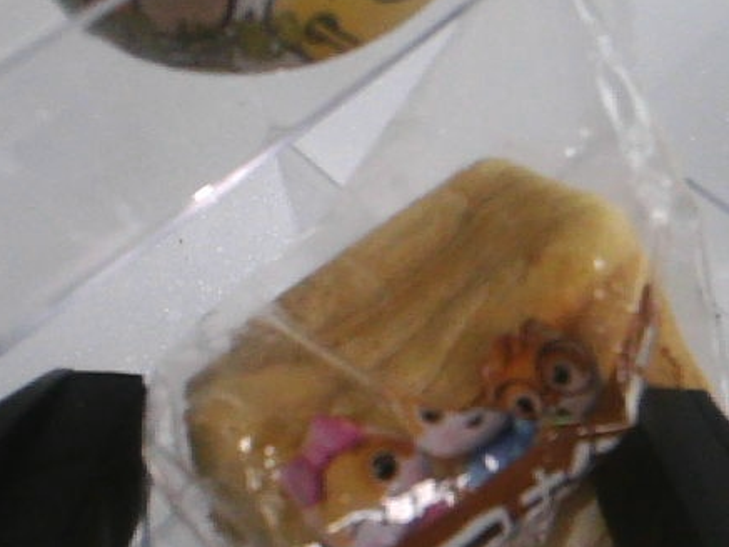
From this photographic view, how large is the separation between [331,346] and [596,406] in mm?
34

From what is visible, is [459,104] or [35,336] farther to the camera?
[459,104]

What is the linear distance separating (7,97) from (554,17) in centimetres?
25.3

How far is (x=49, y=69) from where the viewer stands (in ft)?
1.268

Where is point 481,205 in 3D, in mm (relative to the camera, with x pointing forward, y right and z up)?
(125, 18, 10)

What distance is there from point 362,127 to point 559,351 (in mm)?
262

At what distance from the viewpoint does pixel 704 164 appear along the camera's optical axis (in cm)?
33.0

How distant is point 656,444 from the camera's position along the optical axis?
0.093 m

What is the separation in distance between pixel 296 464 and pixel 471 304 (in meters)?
0.032

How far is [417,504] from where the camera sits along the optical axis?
0.091 metres

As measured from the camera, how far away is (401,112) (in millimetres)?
353

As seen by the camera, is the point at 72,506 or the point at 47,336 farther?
the point at 47,336

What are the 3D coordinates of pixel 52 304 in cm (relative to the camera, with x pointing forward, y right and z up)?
(32.2, -12.1, -1.2)

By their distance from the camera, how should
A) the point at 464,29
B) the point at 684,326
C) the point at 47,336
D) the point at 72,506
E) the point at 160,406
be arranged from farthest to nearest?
the point at 464,29
the point at 47,336
the point at 684,326
the point at 160,406
the point at 72,506

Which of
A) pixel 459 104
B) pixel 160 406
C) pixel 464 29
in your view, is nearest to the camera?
pixel 160 406

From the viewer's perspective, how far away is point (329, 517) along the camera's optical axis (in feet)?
0.297

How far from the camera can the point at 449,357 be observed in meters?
0.103

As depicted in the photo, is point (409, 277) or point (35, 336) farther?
point (35, 336)

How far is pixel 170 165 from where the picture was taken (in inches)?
13.89

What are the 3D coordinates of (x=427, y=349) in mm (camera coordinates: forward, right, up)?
(104, 8, -10)

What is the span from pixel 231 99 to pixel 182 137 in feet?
0.094

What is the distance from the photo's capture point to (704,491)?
8.6 cm
